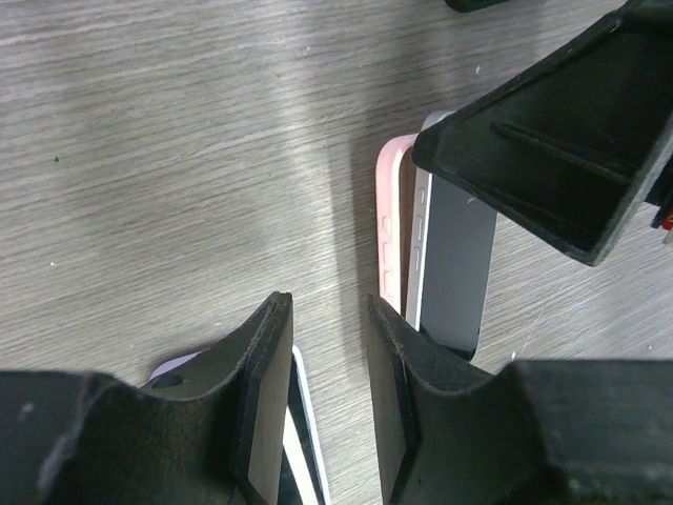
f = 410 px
left or right of the gripper, the phone at pixel (302, 479)?
=> left
Compute the lateral displacement of the pink case at pixel (389, 162) from the center of the fingertips. (in mm) A rough figure will do.
=> 26 to the right
What's the remaining forward stroke to the pink case at pixel (389, 162) in mm? A rough figure will do.
=> 64
